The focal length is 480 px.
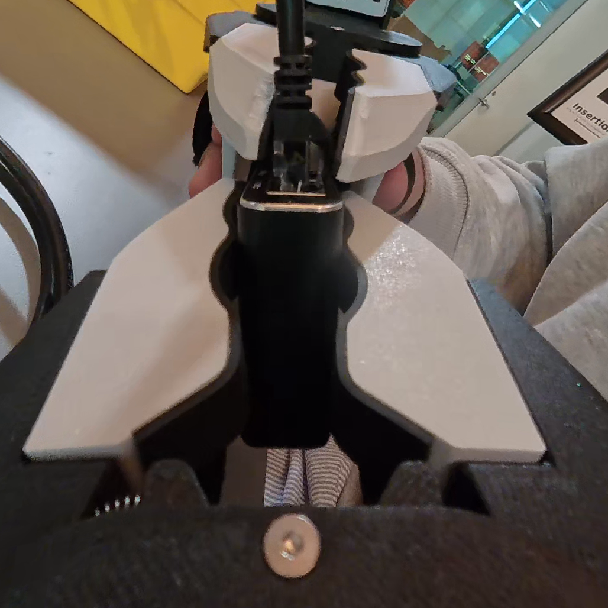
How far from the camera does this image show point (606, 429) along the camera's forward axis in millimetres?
70

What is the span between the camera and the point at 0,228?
0.165 metres

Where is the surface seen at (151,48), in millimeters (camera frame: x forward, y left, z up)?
(315, 111, 186)

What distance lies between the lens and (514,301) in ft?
1.165

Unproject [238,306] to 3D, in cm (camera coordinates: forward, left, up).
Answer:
(10.4, 1.4, 0.1)

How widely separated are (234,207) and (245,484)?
0.106 metres

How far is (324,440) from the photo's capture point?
11.1 cm

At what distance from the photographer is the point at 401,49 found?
0.569 ft

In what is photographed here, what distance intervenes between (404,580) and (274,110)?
85 millimetres

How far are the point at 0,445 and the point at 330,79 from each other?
166mm

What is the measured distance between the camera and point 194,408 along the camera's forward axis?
7.1 cm

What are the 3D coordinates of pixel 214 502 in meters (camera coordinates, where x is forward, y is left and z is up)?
(0.164, 0.028, -0.060)

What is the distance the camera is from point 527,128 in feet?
10.006

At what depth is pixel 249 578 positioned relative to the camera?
5.3 cm

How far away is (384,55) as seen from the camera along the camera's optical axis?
162 mm
